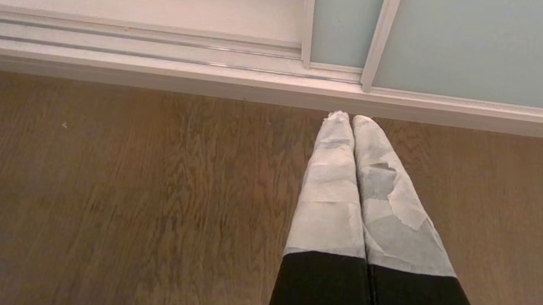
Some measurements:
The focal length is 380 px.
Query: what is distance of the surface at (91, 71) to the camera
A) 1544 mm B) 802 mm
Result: B)
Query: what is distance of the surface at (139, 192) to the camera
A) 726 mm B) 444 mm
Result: A)
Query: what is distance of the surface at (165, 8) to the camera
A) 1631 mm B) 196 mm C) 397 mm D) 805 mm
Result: D)
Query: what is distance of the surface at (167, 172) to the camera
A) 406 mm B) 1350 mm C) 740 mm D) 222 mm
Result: C)
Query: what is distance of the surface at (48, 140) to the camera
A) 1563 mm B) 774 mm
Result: B)
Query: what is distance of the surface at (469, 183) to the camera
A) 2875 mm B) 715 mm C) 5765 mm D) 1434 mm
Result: B)
